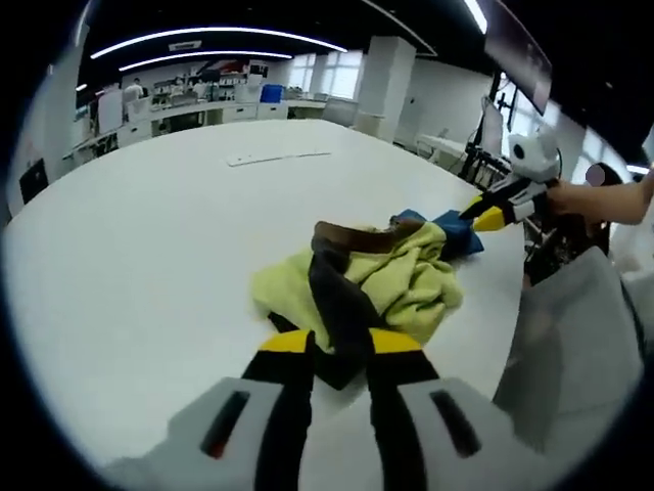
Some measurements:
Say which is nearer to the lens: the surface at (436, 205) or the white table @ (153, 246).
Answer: white table @ (153, 246)
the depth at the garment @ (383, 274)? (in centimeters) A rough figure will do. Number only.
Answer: 18
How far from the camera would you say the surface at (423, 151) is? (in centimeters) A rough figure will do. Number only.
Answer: 294
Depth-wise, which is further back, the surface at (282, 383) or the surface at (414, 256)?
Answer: surface at (414, 256)
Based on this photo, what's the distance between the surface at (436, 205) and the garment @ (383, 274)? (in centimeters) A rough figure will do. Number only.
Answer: 34
